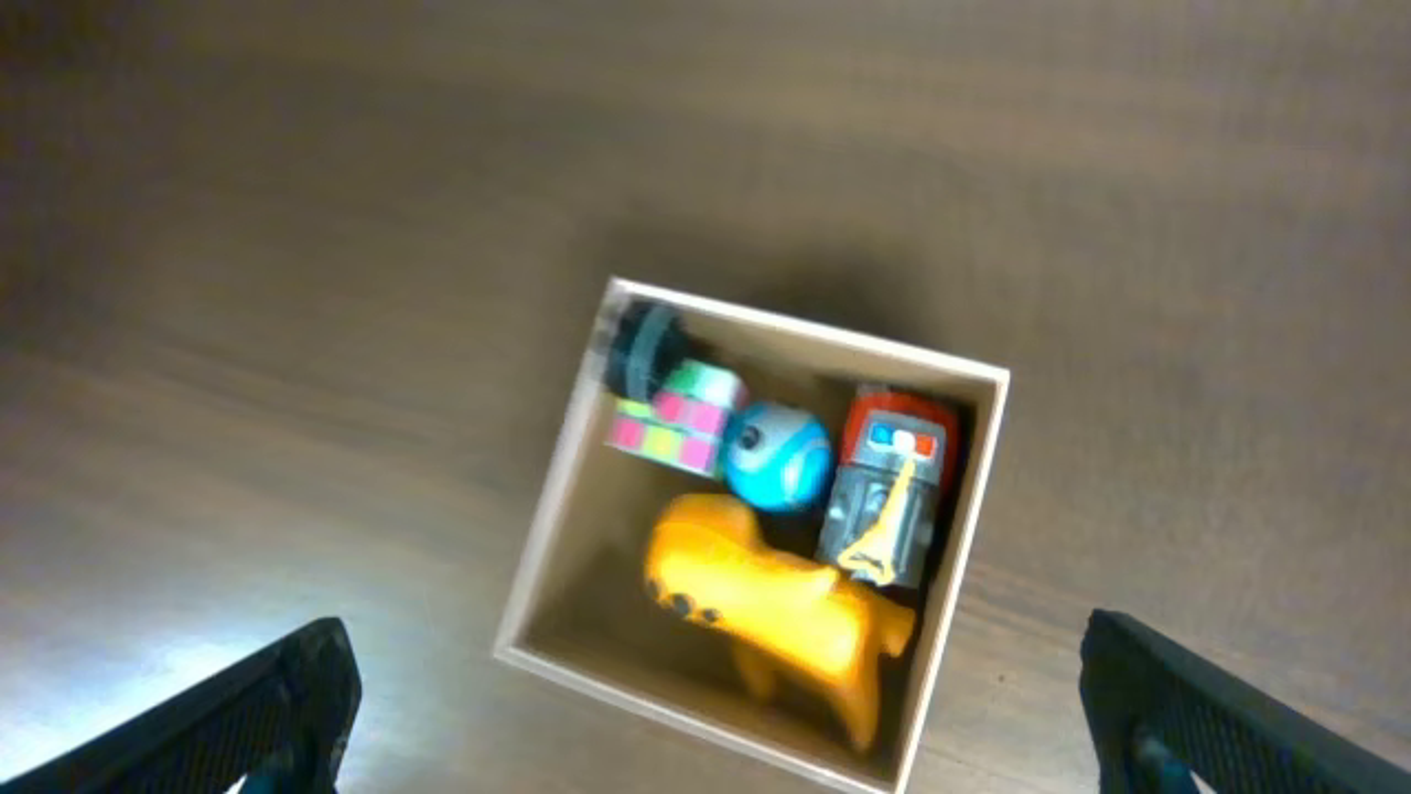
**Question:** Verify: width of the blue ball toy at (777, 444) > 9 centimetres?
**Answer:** No.

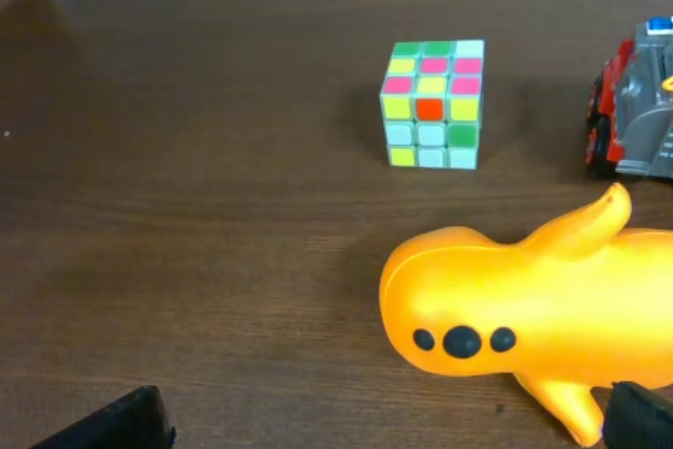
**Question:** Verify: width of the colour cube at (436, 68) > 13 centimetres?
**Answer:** No.

